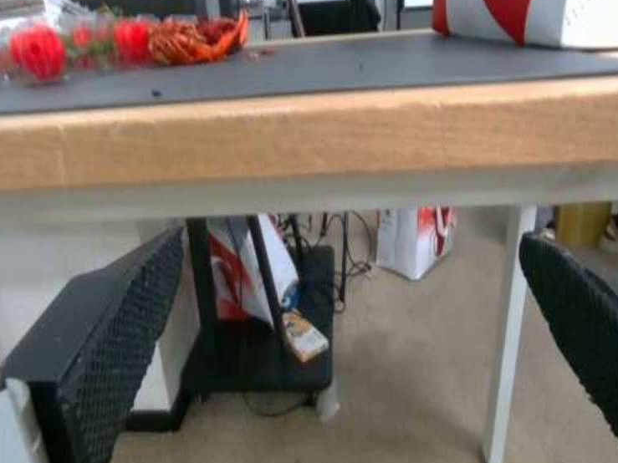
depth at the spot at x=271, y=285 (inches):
42.4
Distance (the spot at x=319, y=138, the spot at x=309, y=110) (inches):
0.4
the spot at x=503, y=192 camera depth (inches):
6.5
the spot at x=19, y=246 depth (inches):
36.9
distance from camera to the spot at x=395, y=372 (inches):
47.3
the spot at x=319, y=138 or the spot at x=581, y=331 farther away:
spot at x=319, y=138
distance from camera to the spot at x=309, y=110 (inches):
6.2
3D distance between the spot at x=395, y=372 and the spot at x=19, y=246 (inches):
39.4
